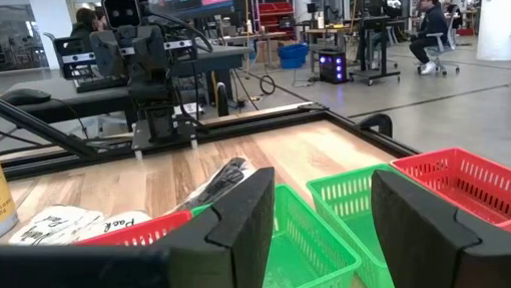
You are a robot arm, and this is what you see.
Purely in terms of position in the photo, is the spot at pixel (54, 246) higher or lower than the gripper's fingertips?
Lower
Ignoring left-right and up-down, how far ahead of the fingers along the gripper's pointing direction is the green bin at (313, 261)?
Approx. 15.6 cm
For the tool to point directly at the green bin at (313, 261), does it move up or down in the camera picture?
Down
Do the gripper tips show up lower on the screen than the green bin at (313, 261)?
No
